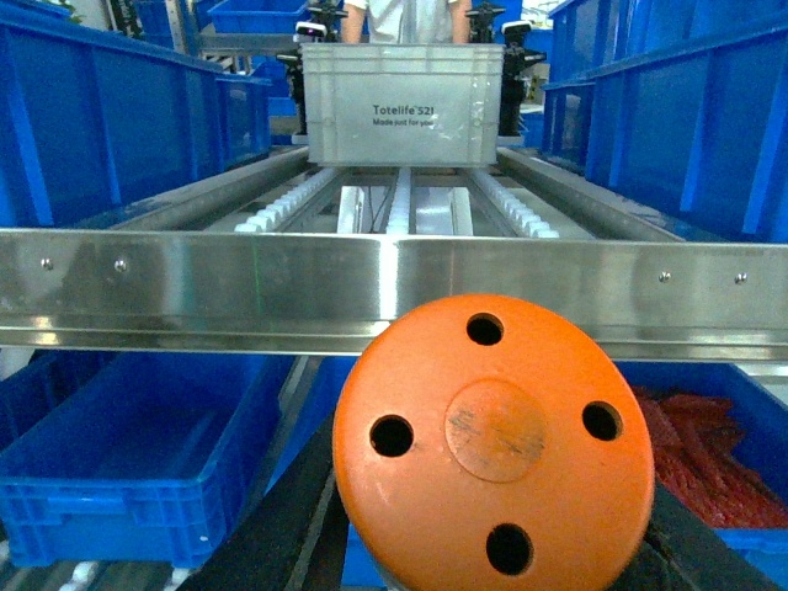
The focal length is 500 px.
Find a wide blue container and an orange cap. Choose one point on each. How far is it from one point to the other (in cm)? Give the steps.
Wide blue container: at (187, 450), depth: about 95.3 cm
Orange cap: at (494, 461), depth: about 6.4 cm
Offset in the image plane: about 49.9 cm
Depth offset = 95.3 - 6.4 = 88.9 cm
Straight-line distance = sqrt(offset in the image plane^2 + depth offset^2) = sqrt(49.9^2 + 88.9^2) = 101.9 cm
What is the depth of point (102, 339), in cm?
38.9
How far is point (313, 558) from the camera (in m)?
0.064
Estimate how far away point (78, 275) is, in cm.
36.9
